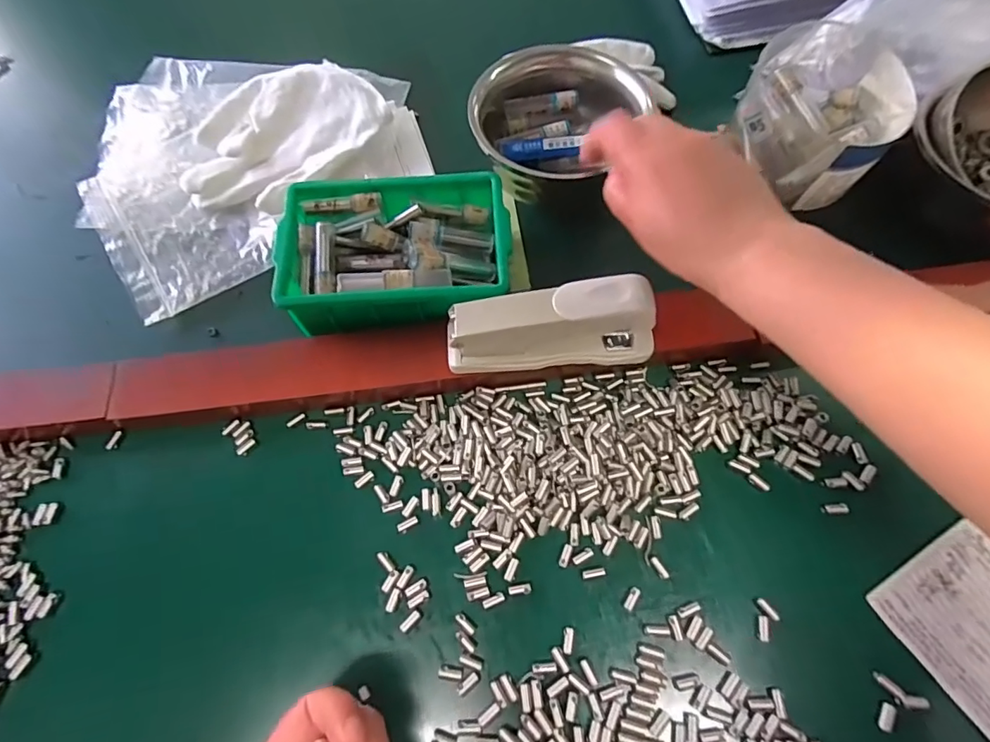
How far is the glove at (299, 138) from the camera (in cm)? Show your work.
Edges: (183, 190), (373, 85)
Real size ~ 16.8 cm
Size in the image = sqrt((373 - 183)**2 + (190 - 85)**2) = 217 px
Focal length ~ 520 px
Depth = focal length * real size / size in the image = 520 * 16.8 / 217 = 40.3 cm
